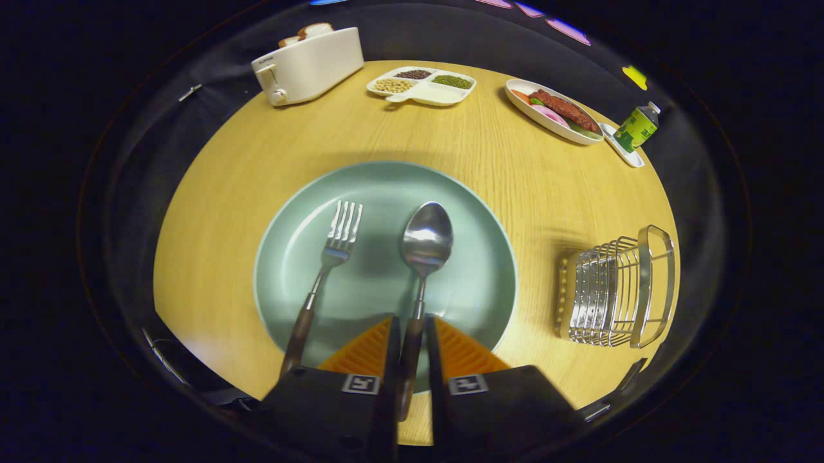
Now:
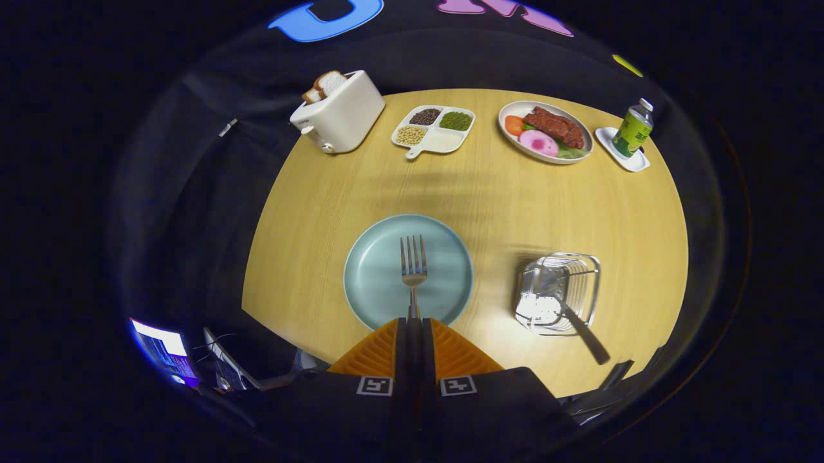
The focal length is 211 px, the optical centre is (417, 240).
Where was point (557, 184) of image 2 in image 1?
[576, 163]
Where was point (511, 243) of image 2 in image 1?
[544, 225]
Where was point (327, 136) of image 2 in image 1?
[284, 80]
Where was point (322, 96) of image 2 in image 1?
[301, 40]
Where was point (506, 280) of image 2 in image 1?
[542, 276]
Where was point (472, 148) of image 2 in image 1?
[474, 108]
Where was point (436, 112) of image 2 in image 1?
[427, 73]
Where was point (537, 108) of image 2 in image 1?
[541, 91]
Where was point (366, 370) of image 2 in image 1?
on the gripper
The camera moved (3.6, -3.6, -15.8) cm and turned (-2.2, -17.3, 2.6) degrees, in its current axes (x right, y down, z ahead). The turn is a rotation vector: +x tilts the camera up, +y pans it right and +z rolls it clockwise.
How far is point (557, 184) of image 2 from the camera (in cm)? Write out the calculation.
In image 1: (576, 163)
Lens distortion: too large to triangulate
Estimated depth: about 29.3 cm
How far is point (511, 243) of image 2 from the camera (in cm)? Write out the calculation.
In image 1: (544, 225)
Lens distortion: too large to triangulate
Estimated depth: about 29.5 cm
